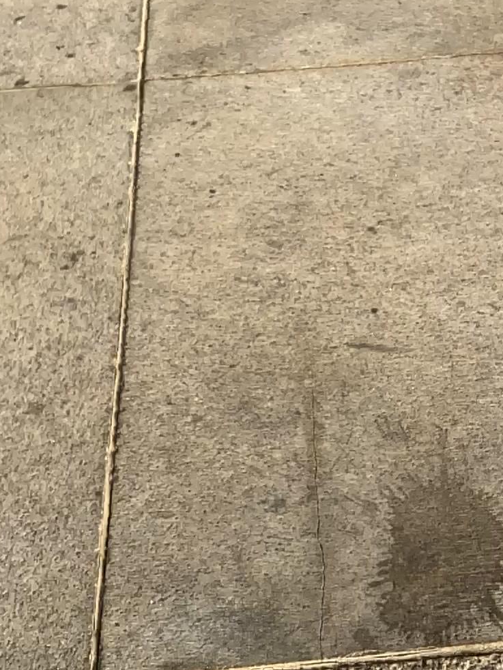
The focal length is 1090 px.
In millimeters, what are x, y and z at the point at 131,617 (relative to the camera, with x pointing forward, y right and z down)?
(1285, -135, 317)

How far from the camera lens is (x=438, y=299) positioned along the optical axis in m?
1.68

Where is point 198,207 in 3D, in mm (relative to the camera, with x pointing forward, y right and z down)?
(1911, -94, -225)

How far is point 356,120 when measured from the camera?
2.10 meters

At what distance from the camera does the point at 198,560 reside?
1.34 metres

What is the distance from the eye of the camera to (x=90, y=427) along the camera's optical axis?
1.53 meters

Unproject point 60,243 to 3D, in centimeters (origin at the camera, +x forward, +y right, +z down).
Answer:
(186, -33, -16)

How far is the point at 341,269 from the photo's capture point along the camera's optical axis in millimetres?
1750

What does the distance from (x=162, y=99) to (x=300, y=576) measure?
120cm

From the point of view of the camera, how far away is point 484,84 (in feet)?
7.12

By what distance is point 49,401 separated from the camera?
157 cm

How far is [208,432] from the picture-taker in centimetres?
151

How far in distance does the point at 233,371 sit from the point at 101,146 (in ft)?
2.31

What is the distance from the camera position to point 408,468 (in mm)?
1428
